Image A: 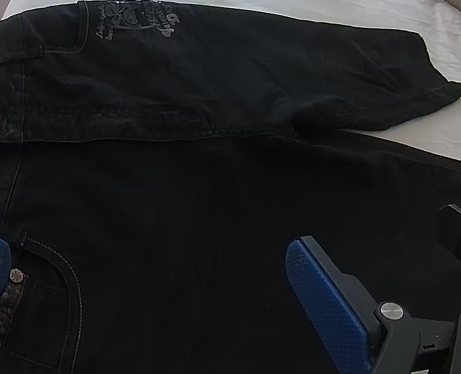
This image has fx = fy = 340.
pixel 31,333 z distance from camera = 19.2 cm
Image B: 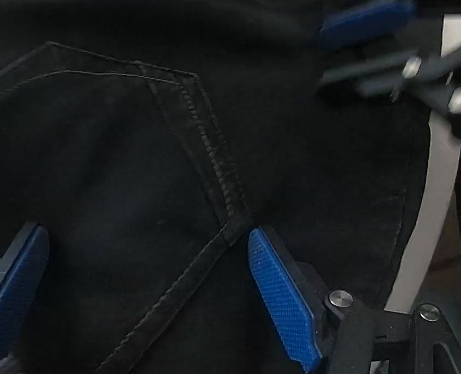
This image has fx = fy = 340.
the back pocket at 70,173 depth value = 11.4 cm
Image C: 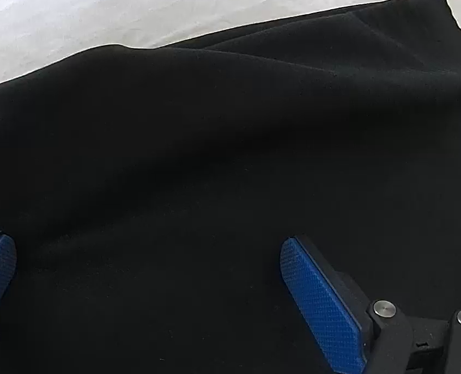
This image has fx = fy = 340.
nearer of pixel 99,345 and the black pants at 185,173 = pixel 99,345
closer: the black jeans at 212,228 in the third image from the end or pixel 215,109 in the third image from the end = the black jeans at 212,228 in the third image from the end
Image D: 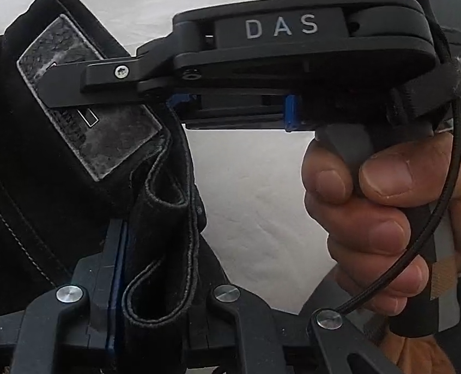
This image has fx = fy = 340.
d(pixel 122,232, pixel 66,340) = 4.7 cm
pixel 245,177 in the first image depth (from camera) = 29.9 cm
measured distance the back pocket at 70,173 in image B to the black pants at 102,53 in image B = 5.2 cm
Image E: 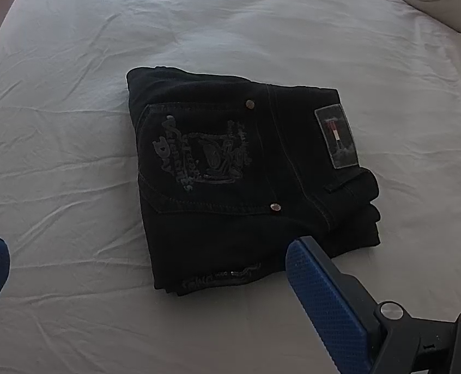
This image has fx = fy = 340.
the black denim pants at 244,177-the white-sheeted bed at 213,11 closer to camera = the black denim pants
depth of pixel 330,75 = 50.7 cm
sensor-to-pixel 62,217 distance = 26.8 cm
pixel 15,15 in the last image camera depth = 41.9 cm
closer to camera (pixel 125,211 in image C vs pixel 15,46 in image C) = pixel 125,211 in image C
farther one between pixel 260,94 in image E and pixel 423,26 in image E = pixel 423,26 in image E
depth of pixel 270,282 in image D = 21.6 cm
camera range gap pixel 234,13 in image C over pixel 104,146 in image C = 7.2 cm
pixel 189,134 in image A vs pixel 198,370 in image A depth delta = 8.4 cm
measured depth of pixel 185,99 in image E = 31.0 cm
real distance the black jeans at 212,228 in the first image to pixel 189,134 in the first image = 8.9 cm
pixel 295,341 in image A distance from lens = 24.6 cm
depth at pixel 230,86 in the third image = 13.8 cm
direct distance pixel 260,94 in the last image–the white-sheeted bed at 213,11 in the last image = 31.1 cm
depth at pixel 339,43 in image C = 18.6 cm
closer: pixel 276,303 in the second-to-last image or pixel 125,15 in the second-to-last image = pixel 276,303 in the second-to-last image
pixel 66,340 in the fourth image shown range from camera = 6.5 cm
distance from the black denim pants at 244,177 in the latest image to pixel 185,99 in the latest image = 9.3 cm
